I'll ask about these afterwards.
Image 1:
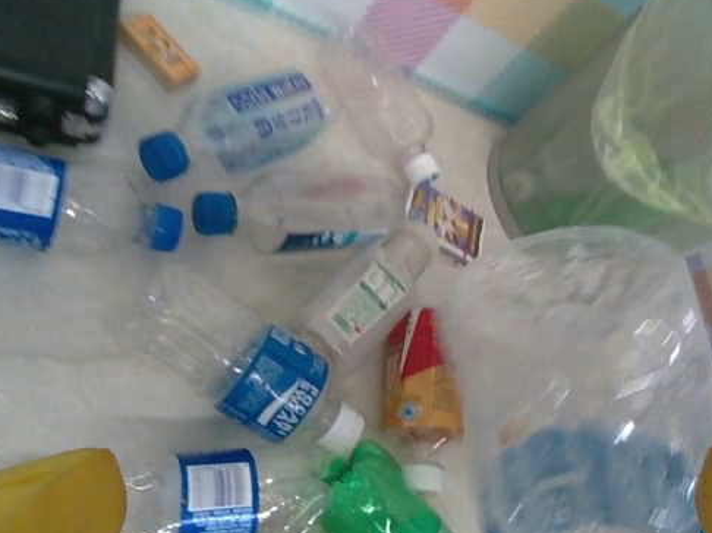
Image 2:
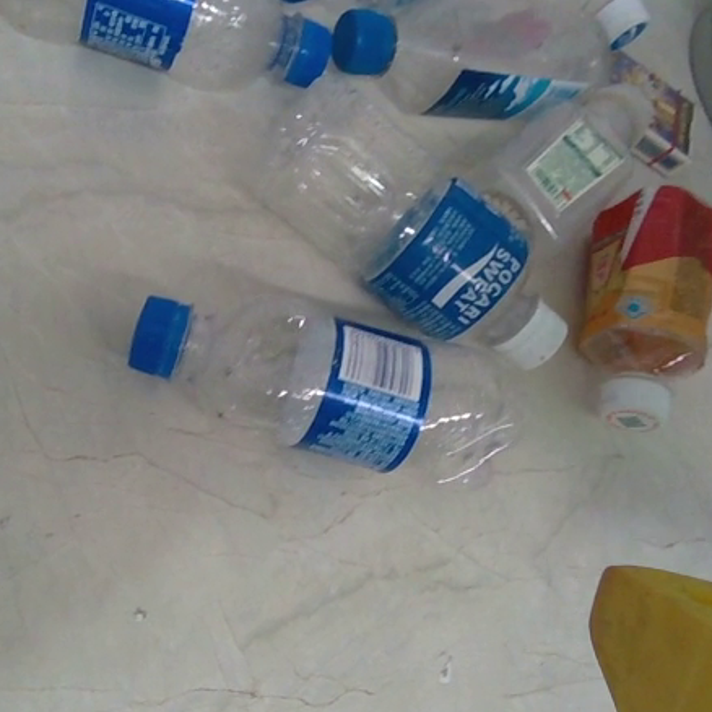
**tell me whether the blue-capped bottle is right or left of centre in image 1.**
left

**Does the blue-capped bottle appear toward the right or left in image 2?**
left

